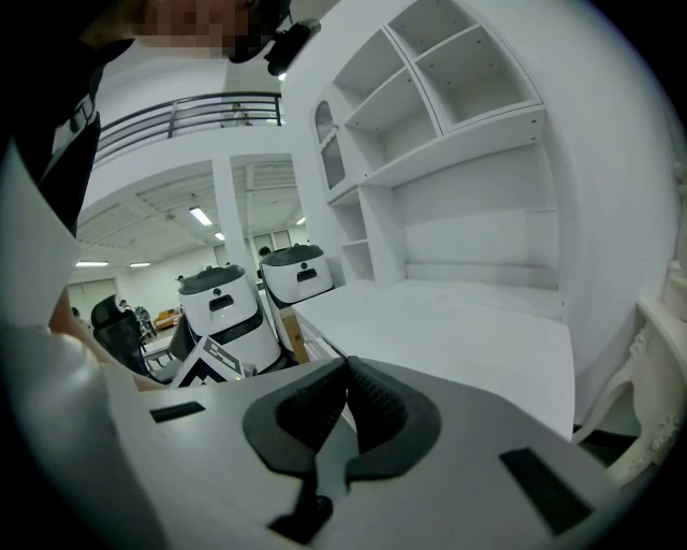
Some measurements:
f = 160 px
What's the camera's distance to point column 458, row 247?
A. 1371 mm
B. 651 mm
C. 309 mm
-> B. 651 mm
What's the camera's distance to the bare desktop located at column 462, row 333?
A. 3226 mm
B. 360 mm
C. 748 mm
D. 1554 mm
-> B. 360 mm
What's the camera's distance to point column 227, row 201?
A. 374 mm
B. 184 mm
C. 760 mm
D. 1543 mm
-> D. 1543 mm
What's the camera's distance to point column 442, row 292?
A. 620 mm
B. 922 mm
-> A. 620 mm
What's the camera's distance to point column 319, row 312?
A. 713 mm
B. 327 mm
C. 150 mm
-> A. 713 mm
What's the camera's distance to point column 353, row 191?
A. 1238 mm
B. 3308 mm
C. 2024 mm
D. 757 mm
-> D. 757 mm
what's the real distance point column 458, row 247 to the bare desktop located at column 462, row 333
A. 456 mm
B. 312 mm
C. 214 mm
-> A. 456 mm
Can you measure point column 442, row 292 to point column 227, row 201?
A. 3377 mm
B. 2244 mm
-> B. 2244 mm
